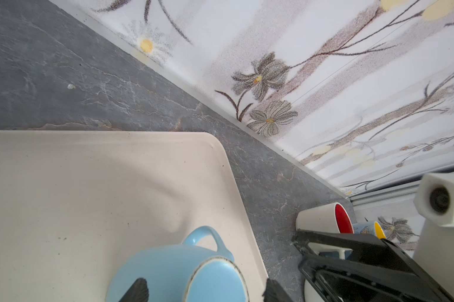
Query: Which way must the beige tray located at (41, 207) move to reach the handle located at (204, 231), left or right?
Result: right
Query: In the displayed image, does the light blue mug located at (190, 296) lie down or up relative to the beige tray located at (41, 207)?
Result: down
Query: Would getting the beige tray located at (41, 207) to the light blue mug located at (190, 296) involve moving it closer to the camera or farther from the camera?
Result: closer
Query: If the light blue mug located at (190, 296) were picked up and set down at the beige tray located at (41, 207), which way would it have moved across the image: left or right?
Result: left
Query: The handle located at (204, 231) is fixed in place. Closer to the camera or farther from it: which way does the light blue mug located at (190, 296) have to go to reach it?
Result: farther
